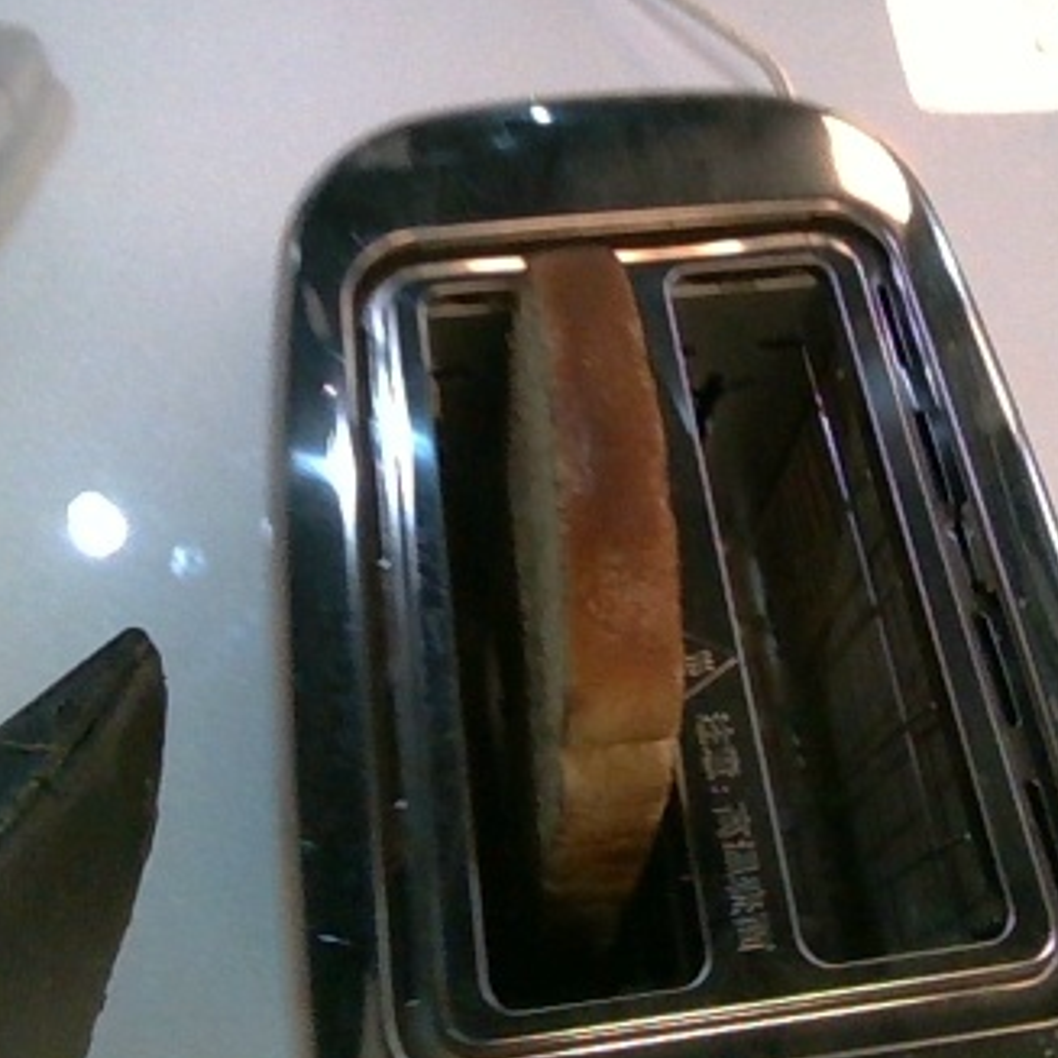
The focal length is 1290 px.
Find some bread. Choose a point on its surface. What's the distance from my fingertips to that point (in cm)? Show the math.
Where the fingertips would meet: at (682, 687), depth ≈ 10.0 cm
Bread: at (593, 525), depth ≈ 21.4 cm
Forward = object depth - fingertip depth = 21.4 - 10.0 = 11.4 cm
Right of the fingertips ≈ -0.6 cm
Down from the fingertips ≈ -0.1 cm
Straight-line distance = √(forward² + right² + down²) = √(11.4² + (-0.6)² + (-0.1)²) = 11.4 cm
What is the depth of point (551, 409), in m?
0.225
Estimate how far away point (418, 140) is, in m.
0.302
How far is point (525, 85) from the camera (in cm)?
57.5
